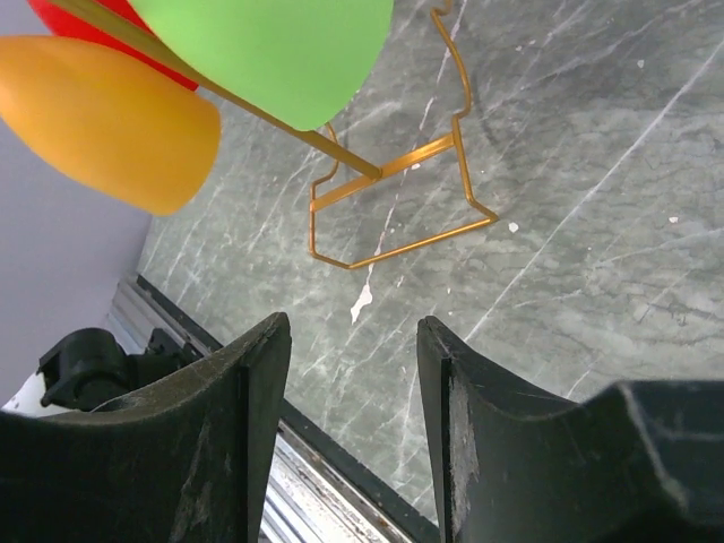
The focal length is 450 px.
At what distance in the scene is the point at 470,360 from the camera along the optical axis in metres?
0.100

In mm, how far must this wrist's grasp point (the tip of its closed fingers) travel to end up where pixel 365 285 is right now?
255

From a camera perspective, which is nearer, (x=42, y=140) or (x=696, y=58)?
(x=42, y=140)

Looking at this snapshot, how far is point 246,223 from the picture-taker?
551mm

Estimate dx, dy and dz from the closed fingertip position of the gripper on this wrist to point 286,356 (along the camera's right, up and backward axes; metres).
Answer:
(-0.024, -0.012, 0.007)

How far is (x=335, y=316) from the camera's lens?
422 mm

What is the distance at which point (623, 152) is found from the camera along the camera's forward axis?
0.282m

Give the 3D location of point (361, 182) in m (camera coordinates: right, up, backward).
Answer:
(-0.007, 0.070, -0.362)

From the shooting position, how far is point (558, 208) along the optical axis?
0.303 meters

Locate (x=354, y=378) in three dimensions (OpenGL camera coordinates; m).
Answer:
(-0.014, -0.097, -0.393)

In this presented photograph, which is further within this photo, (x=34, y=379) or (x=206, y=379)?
(x=34, y=379)

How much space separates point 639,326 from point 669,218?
66mm

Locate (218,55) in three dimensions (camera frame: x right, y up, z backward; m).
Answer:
(-0.059, 0.082, -0.171)

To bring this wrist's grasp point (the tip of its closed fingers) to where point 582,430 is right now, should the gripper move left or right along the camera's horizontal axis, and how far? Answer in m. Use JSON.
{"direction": "right", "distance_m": 0.022}

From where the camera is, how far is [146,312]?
68.5 centimetres

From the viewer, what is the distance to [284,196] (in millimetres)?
509

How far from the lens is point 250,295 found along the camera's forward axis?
51.7 cm

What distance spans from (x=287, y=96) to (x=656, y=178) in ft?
0.735

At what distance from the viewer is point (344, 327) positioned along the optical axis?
0.412 metres

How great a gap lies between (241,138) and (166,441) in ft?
1.929

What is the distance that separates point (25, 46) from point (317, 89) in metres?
0.140

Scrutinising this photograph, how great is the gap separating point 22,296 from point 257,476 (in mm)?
767

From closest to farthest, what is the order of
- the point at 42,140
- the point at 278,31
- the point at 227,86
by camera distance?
the point at 278,31, the point at 227,86, the point at 42,140

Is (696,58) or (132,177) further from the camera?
(696,58)

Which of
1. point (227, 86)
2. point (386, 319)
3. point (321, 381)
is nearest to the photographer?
point (227, 86)

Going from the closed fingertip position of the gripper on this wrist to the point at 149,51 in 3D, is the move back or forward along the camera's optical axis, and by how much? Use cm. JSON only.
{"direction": "forward", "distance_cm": 6.4}

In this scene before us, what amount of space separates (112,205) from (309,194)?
0.439 meters
